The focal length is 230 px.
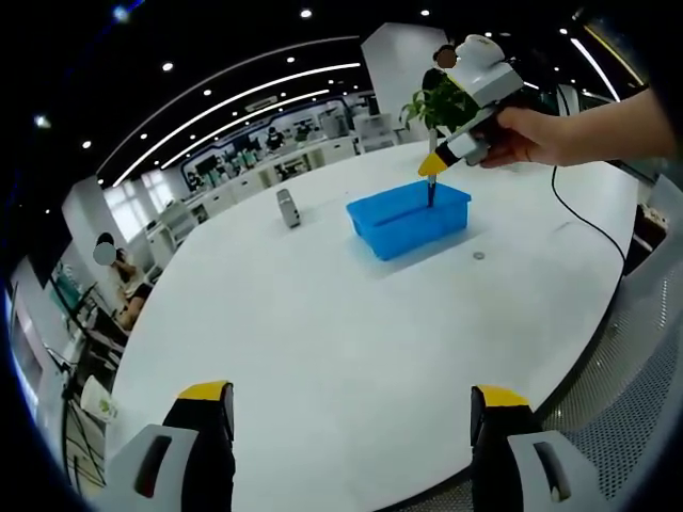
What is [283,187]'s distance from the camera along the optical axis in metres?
0.879

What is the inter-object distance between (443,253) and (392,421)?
0.219 m

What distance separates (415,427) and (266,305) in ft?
0.795

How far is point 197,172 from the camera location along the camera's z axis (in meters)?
4.071

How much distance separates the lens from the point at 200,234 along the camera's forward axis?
76.7 centimetres

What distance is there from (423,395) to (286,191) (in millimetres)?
505

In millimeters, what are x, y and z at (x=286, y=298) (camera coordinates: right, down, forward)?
(-93, 28, 298)

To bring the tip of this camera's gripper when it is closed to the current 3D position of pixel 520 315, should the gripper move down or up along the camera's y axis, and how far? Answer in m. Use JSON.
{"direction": "up", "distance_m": 0.020}

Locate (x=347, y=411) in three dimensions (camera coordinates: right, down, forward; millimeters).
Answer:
(-6, 111, 164)

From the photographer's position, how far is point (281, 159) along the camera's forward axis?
2557 millimetres

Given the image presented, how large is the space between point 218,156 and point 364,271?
586.2cm

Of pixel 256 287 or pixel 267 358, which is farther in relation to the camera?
pixel 256 287

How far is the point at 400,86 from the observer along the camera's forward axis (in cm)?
233.8

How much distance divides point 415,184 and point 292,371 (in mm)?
355

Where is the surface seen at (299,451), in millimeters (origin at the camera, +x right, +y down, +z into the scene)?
(-45, 143, 141)

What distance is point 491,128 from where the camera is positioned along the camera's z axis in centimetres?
16.2

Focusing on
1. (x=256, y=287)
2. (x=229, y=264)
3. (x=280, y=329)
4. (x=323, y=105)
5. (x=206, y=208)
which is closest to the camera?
(x=280, y=329)

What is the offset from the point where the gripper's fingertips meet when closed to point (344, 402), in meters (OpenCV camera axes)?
(-0.012, 0.048, 0.055)

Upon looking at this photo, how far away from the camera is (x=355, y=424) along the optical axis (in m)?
0.154

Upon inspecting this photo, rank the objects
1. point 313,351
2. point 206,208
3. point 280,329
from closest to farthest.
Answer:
point 313,351, point 280,329, point 206,208

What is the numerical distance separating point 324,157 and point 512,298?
270.6 centimetres

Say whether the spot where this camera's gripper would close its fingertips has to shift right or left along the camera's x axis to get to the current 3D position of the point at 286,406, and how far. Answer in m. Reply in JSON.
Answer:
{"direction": "left", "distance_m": 0.066}

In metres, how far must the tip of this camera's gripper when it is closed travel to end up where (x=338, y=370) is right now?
0.088

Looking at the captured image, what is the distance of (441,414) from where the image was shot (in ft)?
0.464

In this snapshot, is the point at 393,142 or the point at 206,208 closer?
the point at 206,208

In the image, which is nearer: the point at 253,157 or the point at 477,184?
the point at 477,184

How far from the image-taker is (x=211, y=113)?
137.23 inches
